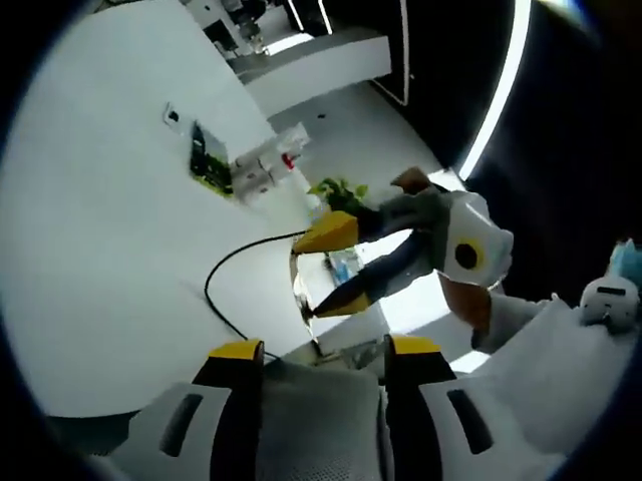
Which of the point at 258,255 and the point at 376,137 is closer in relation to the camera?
the point at 258,255

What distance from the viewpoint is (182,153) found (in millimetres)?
263

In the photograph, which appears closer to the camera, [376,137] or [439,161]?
[439,161]

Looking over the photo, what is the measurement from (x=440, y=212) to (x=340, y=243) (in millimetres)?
95

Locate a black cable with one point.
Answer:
[215,269]

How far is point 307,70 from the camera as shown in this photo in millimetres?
2106

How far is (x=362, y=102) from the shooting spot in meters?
3.136

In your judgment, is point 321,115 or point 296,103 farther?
point 321,115

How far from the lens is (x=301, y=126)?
0.370 m

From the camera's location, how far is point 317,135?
3.113 meters

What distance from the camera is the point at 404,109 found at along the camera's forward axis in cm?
296.0

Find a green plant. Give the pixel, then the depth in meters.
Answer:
(339,193), 1.217 meters

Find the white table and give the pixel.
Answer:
(111,252)

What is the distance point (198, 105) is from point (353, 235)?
1.539ft

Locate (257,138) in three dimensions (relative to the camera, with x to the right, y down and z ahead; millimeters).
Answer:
(-264, -397, 736)

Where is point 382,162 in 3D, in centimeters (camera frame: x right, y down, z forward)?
(82.2, -110.3, 281.1)

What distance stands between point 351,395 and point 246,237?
0.330m

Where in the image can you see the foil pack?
(296,283)

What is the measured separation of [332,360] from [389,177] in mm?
2436

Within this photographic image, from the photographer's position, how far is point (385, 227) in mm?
159

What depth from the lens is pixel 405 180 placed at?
18.4cm
